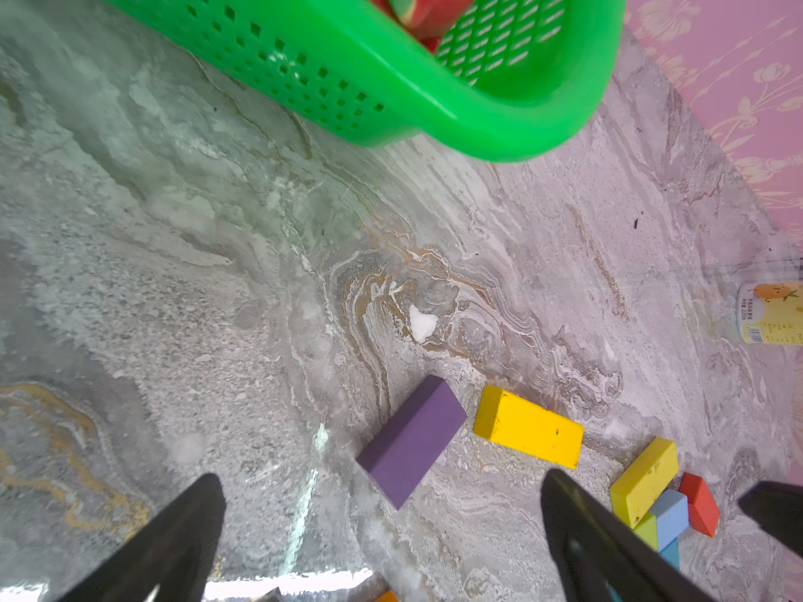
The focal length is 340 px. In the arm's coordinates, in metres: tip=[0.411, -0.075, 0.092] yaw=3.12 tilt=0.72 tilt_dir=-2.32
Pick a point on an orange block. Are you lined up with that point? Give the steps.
Orange block: pixel (703, 506)
Going straight down, the gripper lands at: (302, 415)
Error right in the image ≈ 0.399 m
Error up in the image ≈ -0.137 m
Image right, in the arm's axes = (cos(yaw), sin(yaw)) = (cos(3.12), sin(3.12)) = (-1.000, 0.022)
Image up, in the arm's axes = (-sin(yaw), cos(yaw)) = (-0.022, -1.000)
Move = error right · image right + error up · image up = 0.399 · (-1.000, 0.022) + (-0.137) · (-0.022, -1.000) = (-0.396, 0.146) m
New position = tip + move = (0.411, -0.075) + (-0.396, 0.146) = (0.015, 0.071) m
Distance to move = √((-0.396)² + 0.146²) = 0.422 m
Lined up (within 0.02 m)? 0.422 ≥ 0.02, so no
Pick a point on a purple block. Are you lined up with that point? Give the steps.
Purple block: pixel (418, 431)
Going straight down, the gripper lands at: (302, 415)
Error right in the image ≈ 0.056 m
Error up in the image ≈ -0.012 m
Image right, in the arm's axes = (cos(yaw), sin(yaw)) = (cos(3.12), sin(3.12)) = (-1.000, 0.022)
Image up, in the arm's axes = (-sin(yaw), cos(yaw)) = (-0.022, -1.000)
Move = error right · image right + error up · image up = 0.056 · (-1.000, 0.022) + (-0.012) · (-0.022, -1.000) = (-0.056, 0.013) m
New position = tip + move = (0.411, -0.075) + (-0.056, 0.013) = (0.355, -0.062) m
Distance to move = √((-0.056)² + 0.013²) = 0.057 m
Lined up (within 0.02 m)? 0.057 ≥ 0.02, so no
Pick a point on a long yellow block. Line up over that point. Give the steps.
Long yellow block: pixel (515, 423)
Going straight down, the gripper lands at: (302, 415)
Error right in the image ≈ 0.129 m
Error up in the image ≈ -0.018 m
Image right, in the arm's axes = (cos(yaw), sin(yaw)) = (cos(3.12), sin(3.12)) = (-1.000, 0.022)
Image up, in the arm's axes = (-sin(yaw), cos(yaw)) = (-0.022, -1.000)
Move = error right · image right + error up · image up = 0.129 · (-1.000, 0.022) + (-0.018) · (-0.022, -1.000) = (-0.129, 0.021) m
New position = tip + move = (0.411, -0.075) + (-0.129, 0.021) = (0.282, -0.054) m
Distance to move = √((-0.129)² + 0.021²) = 0.131 m
Lined up to begin with (within 0.02 m)? 0.131 ≥ 0.02, so no
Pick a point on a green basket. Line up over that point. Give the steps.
Green basket: pixel (489, 69)
Going straight down, the gripper lands at: (302, 415)
Error right in the image ≈ 0.065 m
Error up in the image ≈ 0.146 m
Image right, in the arm's axes = (cos(yaw), sin(yaw)) = (cos(3.12), sin(3.12)) = (-1.000, 0.022)
Image up, in the arm's axes = (-sin(yaw), cos(yaw)) = (-0.022, -1.000)
Move = error right · image right + error up · image up = 0.065 · (-1.000, 0.022) + 0.146 · (-0.022, -1.000) = (-0.068, -0.145) m
New position = tip + move = (0.411, -0.075) + (-0.068, -0.145) = (0.343, -0.220) m
Distance to move = √((-0.068)² + (-0.145)²) = 0.160 m
Lined up to begin with (within 0.02 m)? 0.160 ≥ 0.02, so no
